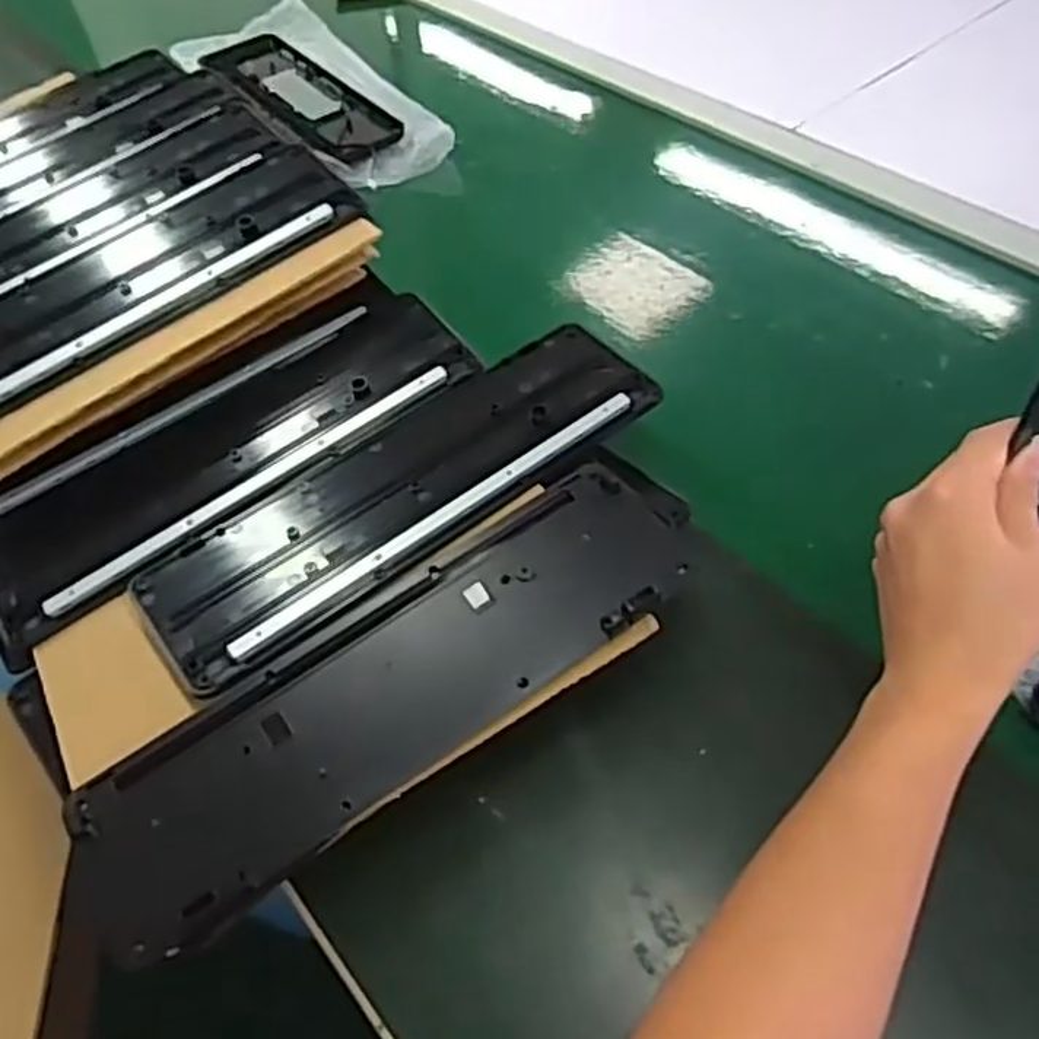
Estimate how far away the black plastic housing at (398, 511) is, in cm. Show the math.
Endpoints: (164, 650), (632, 363)
Physical size ≈ 35.3 cm
Apparent size = √((632 − 164)² + (650 − 363)²) = 549 px
Focal length ≈ 910 px
Distance from the camera = focal length × physical size / apparent size = 910 × 35.3 / 549 = 58.5 cm
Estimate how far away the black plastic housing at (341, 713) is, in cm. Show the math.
Endpoints: (93, 909), (679, 528)
Physical size ≈ 38.1 cm
Apparent size = √((679 − 93)² + (909 − 528)²) = 699 px
Distance from the camera = focal length × physical size / apparent size = 910 × 38.1 / 699 = 49.6 cm
